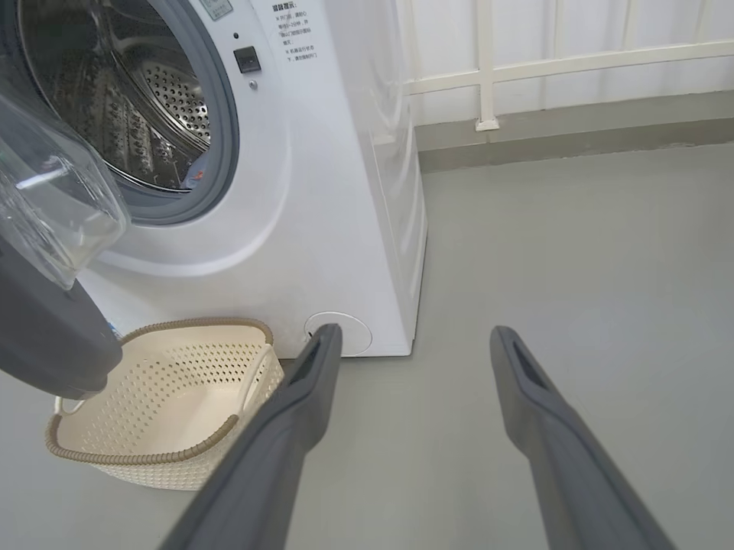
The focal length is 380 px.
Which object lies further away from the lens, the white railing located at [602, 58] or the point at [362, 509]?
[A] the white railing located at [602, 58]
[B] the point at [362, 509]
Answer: [A] the white railing located at [602, 58]
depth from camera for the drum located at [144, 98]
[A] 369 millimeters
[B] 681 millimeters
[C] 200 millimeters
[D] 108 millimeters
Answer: [B] 681 millimeters
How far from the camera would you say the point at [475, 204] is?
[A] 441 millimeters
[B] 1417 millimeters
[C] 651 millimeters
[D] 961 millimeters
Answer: [D] 961 millimeters
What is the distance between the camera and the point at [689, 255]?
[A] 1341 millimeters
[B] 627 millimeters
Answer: [B] 627 millimeters
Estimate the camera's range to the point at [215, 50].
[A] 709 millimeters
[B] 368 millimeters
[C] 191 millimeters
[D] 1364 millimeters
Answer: [B] 368 millimeters
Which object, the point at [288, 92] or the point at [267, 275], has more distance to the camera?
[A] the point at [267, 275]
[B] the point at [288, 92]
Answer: [A] the point at [267, 275]
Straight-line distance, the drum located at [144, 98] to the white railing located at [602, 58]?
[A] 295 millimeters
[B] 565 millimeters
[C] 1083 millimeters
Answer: [C] 1083 millimeters
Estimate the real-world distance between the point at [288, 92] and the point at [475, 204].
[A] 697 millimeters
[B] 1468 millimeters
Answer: [A] 697 millimeters
